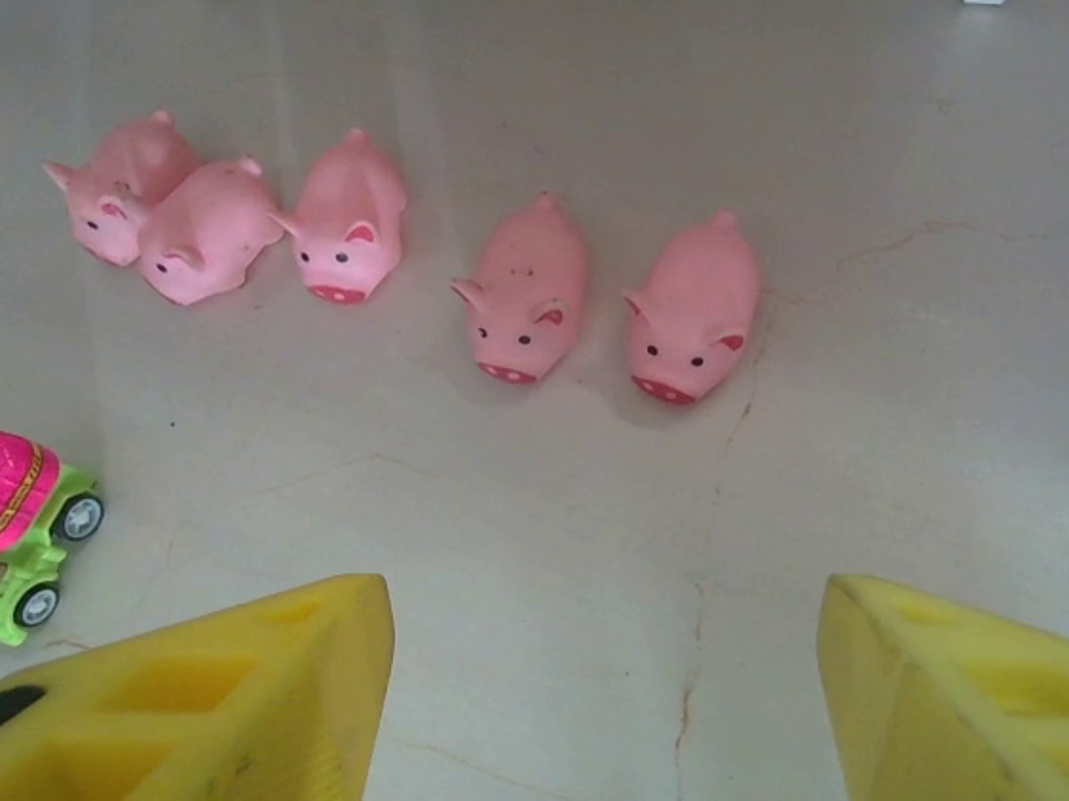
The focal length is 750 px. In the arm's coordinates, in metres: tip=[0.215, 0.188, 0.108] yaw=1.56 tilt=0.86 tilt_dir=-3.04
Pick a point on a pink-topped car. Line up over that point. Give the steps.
Pink-topped car: at (27, 524)
Going straight down, the gripper lands at: (653, 629)
Error right in the image ≈ -0.162 m
Error up in the image ≈ 0.023 m
Image right, in the arm's axes = (cos(yaw), sin(yaw)) = (cos(1.56), sin(1.56)) = (0.011, 1.000)
Image up, in the arm's axes = (-sin(yaw), cos(yaw)) = (-1.000, 0.011)
Move = error right · image right + error up · image up = -0.162 · (0.011, 1.000) + 0.023 · (-1.000, 0.011) = (-0.025, -0.162) m
Target = tip + move = (0.215, 0.188) + (-0.025, -0.162) = (0.190, 0.026) m
Length of the move = √((-0.025)² + (-0.162)²) = 0.164 m
Lined up to begin with (within 0.02 m)? 0.164 ≥ 0.02, so no
